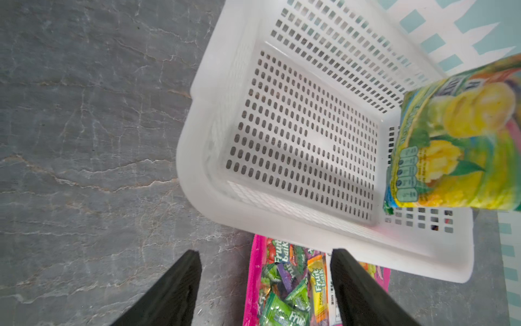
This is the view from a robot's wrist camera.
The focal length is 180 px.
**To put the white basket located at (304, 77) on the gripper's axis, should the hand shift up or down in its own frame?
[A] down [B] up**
B

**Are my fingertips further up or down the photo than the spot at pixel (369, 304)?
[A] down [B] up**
B

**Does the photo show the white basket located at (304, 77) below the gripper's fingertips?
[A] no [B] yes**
A

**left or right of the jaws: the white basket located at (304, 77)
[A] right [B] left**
A

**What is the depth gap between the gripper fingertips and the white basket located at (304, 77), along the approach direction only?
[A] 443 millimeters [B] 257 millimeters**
B

